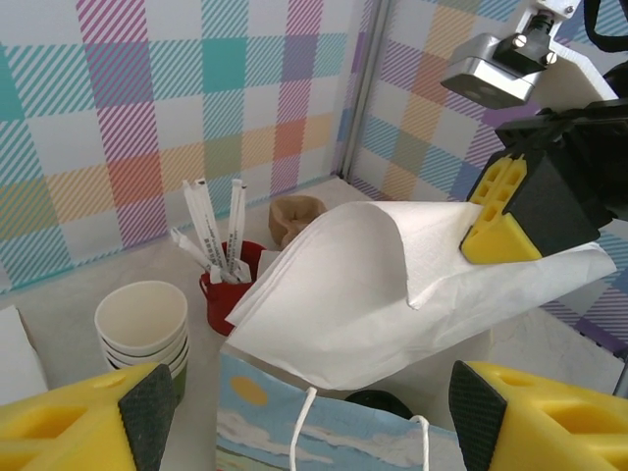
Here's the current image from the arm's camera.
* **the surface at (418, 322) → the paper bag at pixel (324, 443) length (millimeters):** 120
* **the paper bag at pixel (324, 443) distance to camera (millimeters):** 286
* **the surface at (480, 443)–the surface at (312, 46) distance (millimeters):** 818
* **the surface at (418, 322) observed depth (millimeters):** 250
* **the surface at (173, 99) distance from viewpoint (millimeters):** 631
